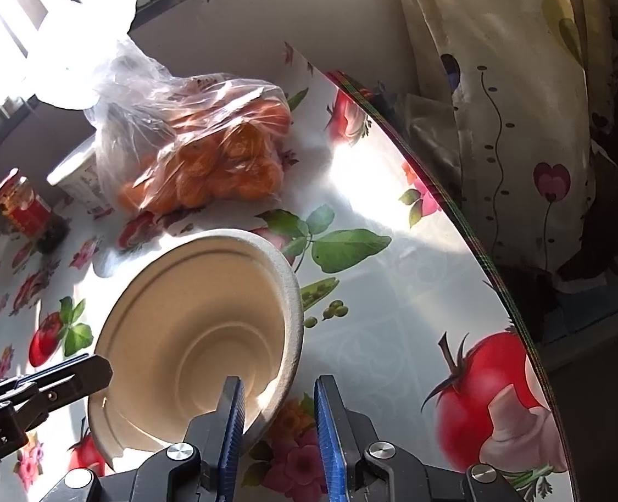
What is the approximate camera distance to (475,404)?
12.6 centimetres

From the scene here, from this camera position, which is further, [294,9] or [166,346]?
[294,9]

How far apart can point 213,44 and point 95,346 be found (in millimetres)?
493

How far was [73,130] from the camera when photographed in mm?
503

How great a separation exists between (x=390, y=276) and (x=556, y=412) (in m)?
0.12

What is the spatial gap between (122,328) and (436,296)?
176 mm

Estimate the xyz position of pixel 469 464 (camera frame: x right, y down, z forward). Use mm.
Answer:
(72, 87, 111)

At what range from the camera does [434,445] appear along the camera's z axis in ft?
0.40

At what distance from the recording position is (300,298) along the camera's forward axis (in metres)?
0.13

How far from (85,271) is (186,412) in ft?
0.81

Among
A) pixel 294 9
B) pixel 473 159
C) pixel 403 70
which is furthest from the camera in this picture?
pixel 403 70

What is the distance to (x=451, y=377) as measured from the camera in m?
0.14

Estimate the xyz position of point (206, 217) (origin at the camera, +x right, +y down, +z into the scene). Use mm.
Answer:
(-92, -32, 296)

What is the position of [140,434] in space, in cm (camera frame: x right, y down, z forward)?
(-8.7, 9.3, 14.0)

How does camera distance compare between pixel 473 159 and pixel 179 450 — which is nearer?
pixel 179 450

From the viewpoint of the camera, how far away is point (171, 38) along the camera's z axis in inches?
17.35

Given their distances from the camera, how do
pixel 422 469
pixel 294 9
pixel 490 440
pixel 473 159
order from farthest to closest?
1. pixel 294 9
2. pixel 473 159
3. pixel 490 440
4. pixel 422 469

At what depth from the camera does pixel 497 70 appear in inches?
10.08

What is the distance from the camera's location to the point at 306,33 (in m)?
0.46

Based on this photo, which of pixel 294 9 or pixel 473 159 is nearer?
pixel 473 159

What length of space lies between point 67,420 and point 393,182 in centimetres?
30.1

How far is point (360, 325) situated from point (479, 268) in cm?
7.0

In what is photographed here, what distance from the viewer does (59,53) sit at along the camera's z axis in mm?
169
